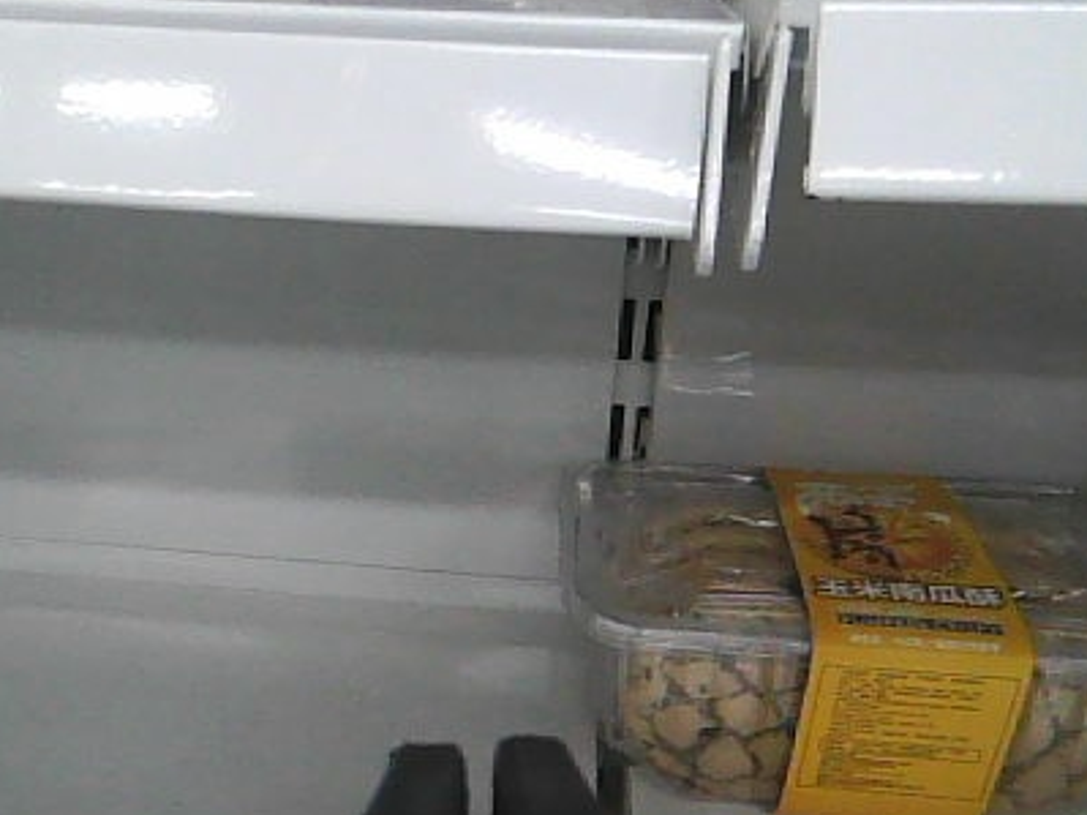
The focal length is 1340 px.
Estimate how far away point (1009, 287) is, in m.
0.561
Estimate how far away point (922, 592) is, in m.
0.478
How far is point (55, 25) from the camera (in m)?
0.221
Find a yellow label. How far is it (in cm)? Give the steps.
Pixel: (922, 644)
Endpoints: (813, 650), (1031, 643)
Span in pixels = sqrt((1031 - 813)**2 + (650 - 643)**2) = 218 px
True span ~ 7.3 cm
Distance from the camera = focal length * true span / span in pixels = 1340 * 7.3 / 218 = 44.9 cm
